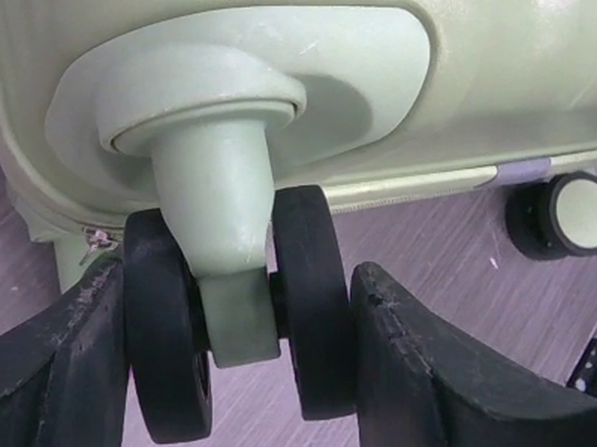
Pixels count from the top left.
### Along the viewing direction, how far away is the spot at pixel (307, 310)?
Around 12.8 centimetres.

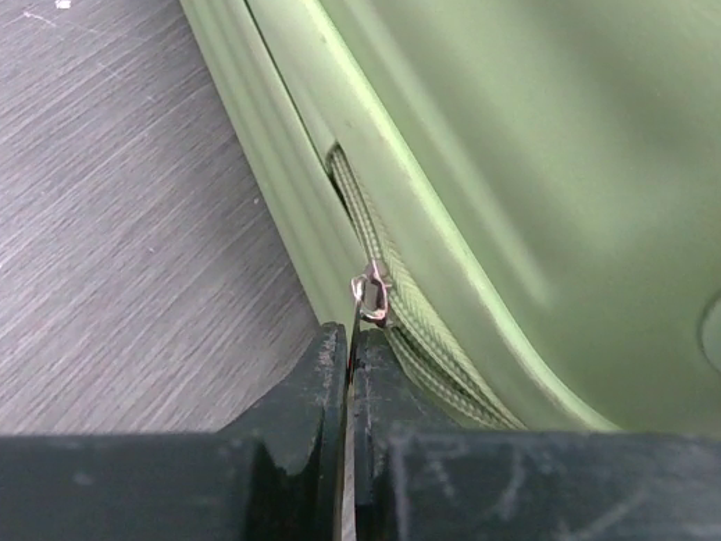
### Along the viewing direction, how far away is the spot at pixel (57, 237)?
Around 25.5 centimetres.

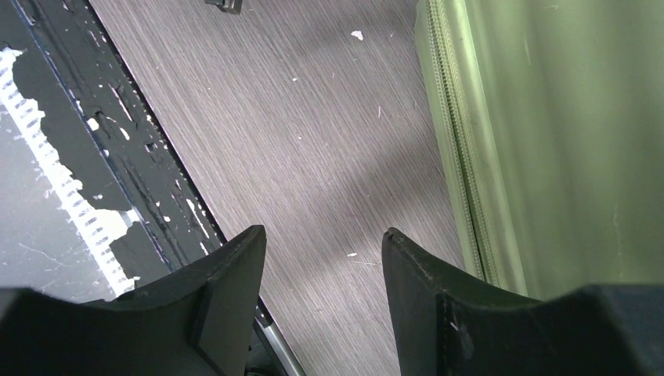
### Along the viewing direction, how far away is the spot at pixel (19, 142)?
Around 32.8 centimetres.

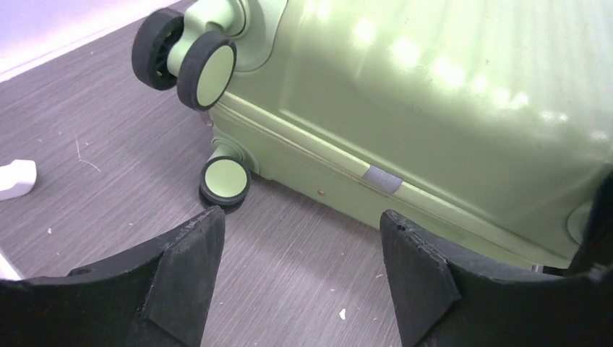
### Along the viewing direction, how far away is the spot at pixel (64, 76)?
Around 41.9 centimetres.

